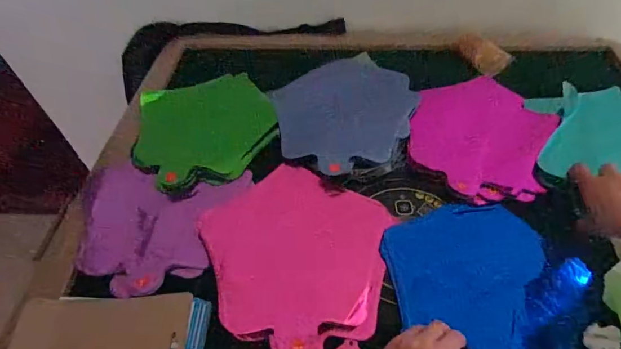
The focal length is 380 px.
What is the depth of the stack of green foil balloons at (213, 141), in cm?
61.2
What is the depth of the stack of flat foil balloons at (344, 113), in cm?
62.2
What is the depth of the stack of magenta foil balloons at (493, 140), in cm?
59.7
